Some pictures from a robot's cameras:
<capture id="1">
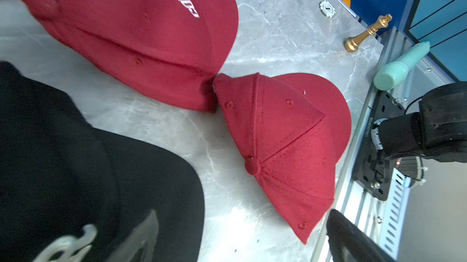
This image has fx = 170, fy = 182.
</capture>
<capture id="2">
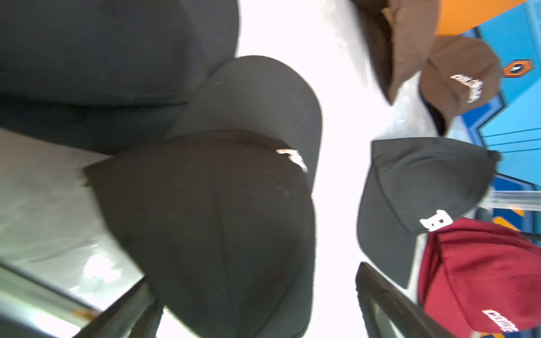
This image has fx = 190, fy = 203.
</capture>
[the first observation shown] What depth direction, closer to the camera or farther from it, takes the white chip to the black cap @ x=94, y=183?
closer

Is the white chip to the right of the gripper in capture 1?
yes

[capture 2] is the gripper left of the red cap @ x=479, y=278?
yes

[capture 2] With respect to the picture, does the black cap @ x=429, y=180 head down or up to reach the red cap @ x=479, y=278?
down

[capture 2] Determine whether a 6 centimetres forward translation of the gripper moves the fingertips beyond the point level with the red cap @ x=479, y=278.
no

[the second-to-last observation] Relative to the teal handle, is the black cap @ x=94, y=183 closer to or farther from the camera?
closer

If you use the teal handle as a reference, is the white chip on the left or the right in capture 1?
left

